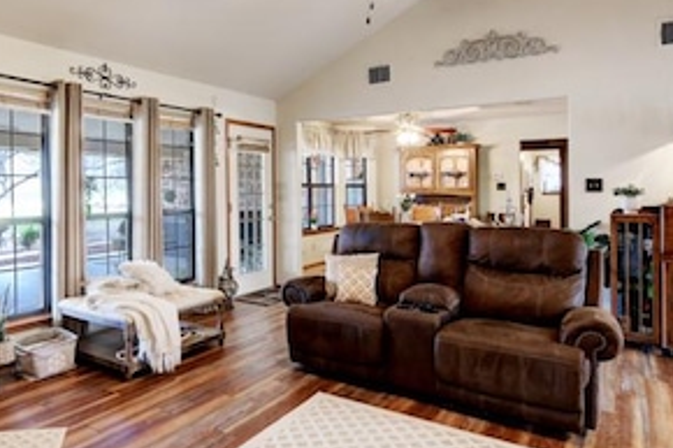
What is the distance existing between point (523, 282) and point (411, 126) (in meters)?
3.94

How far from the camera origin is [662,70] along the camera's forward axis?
538cm

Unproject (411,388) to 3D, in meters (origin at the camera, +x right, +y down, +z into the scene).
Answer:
(0.39, 1.04, 3.76)

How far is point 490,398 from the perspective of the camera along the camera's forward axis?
350cm

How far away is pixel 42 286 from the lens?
4.19 m

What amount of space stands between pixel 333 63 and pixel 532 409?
4513 millimetres

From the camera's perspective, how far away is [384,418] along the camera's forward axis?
3387mm

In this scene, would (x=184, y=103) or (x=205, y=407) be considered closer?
(x=205, y=407)

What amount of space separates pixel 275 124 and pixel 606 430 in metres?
4.86

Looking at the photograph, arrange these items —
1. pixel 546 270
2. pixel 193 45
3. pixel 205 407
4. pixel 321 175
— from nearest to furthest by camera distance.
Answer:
1. pixel 205 407
2. pixel 546 270
3. pixel 193 45
4. pixel 321 175

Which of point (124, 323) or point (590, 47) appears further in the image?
point (590, 47)

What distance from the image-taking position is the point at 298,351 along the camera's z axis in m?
4.04

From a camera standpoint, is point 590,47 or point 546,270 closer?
point 546,270

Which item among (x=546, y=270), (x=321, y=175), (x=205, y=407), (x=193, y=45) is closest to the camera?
(x=205, y=407)

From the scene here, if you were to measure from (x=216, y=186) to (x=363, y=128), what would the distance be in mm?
3657

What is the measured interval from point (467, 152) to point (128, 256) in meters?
6.13

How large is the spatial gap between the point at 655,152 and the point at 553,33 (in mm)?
1377

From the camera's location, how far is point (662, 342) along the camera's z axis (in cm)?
508

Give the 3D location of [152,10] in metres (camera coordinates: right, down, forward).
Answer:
(-1.57, -1.79, 4.06)

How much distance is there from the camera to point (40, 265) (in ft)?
13.6

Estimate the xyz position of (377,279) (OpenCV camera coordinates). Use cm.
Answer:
(21, 40, 431)

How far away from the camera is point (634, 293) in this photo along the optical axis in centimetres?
525

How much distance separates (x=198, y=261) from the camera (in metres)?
5.92
